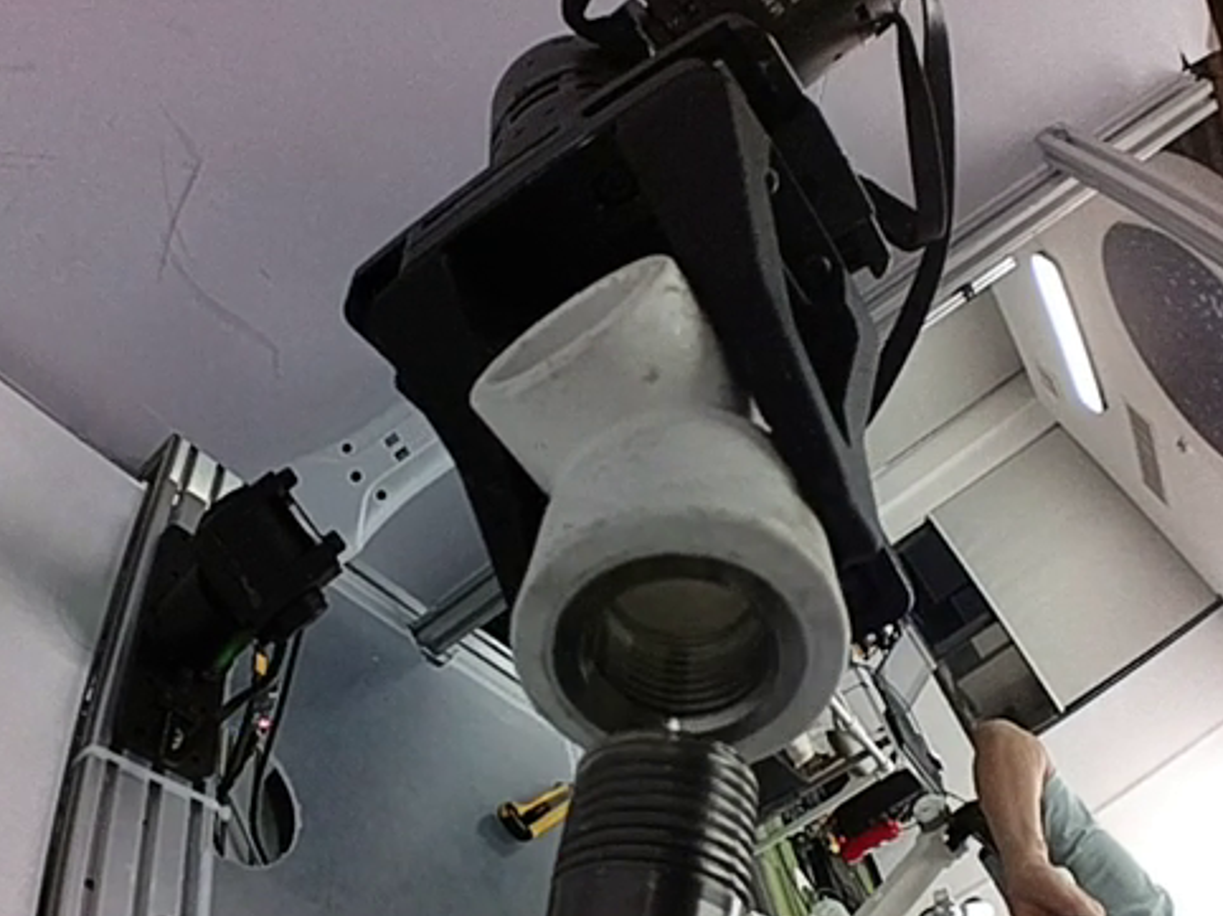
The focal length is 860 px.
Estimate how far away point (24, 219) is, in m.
0.479
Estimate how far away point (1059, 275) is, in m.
3.576
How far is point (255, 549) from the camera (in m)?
0.461
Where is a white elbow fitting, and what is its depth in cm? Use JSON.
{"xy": [678, 600], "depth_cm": 9.6}
